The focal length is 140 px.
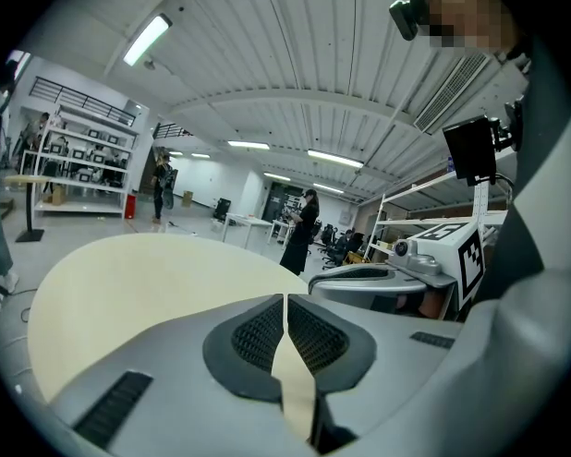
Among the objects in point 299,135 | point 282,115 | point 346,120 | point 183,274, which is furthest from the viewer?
point 299,135

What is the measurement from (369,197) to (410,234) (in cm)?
253.0

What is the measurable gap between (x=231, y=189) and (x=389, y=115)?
465.6cm

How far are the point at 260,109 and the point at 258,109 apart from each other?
3.5 centimetres

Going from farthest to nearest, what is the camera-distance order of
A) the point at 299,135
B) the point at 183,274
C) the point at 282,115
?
1. the point at 299,135
2. the point at 282,115
3. the point at 183,274

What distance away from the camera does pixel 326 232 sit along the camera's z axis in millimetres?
4308

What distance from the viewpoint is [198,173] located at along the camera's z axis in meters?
4.56

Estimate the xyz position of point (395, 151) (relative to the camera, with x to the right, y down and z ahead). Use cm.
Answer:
(220.3, -151.7, 212.3)

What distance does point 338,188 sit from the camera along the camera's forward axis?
442.0 centimetres

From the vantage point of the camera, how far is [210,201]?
4.66 metres

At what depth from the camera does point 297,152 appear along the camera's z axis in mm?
3485

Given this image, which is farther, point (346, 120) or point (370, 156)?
point (370, 156)

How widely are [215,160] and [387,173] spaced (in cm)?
557.2

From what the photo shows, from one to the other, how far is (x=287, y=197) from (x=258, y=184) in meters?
1.17

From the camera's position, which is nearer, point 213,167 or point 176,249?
point 176,249

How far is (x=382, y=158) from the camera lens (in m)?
2.54

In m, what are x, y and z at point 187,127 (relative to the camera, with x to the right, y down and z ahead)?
(-2.490, -2.538, 2.597)

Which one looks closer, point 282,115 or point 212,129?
point 282,115

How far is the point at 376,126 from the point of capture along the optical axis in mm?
1728

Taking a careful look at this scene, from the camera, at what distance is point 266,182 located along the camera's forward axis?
478.7 centimetres

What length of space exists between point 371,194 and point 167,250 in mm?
5302

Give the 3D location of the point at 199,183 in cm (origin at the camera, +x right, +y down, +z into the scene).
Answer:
(-325.5, -169.7, 460.4)

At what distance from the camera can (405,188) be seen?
279.8cm
